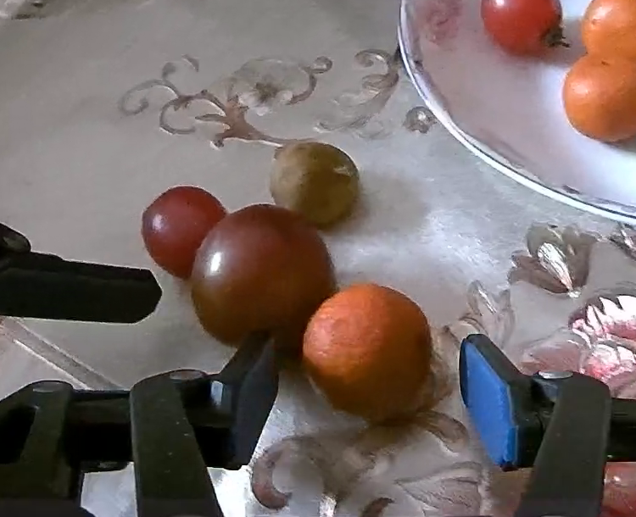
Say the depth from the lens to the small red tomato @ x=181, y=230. 0.195 m
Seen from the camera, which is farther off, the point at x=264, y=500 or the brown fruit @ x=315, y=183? the brown fruit @ x=315, y=183
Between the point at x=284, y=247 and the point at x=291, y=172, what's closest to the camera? the point at x=284, y=247
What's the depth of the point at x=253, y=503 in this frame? 0.170 m
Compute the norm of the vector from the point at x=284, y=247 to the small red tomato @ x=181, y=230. 0.043 m
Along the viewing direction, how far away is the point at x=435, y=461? 0.163 m
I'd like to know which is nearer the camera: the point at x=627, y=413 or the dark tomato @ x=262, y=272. the point at x=627, y=413
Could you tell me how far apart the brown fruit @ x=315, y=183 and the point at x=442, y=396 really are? 0.077 m
